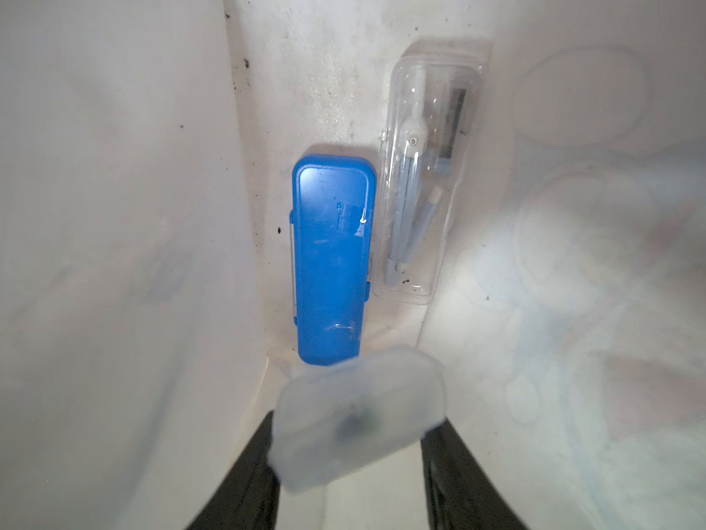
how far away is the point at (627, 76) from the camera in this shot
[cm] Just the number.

10.7

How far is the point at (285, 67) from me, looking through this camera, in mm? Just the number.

136

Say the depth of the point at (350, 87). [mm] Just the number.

137

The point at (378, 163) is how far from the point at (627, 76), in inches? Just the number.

3.8

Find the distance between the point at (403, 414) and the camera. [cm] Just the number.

9.2

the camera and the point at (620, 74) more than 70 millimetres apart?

Yes

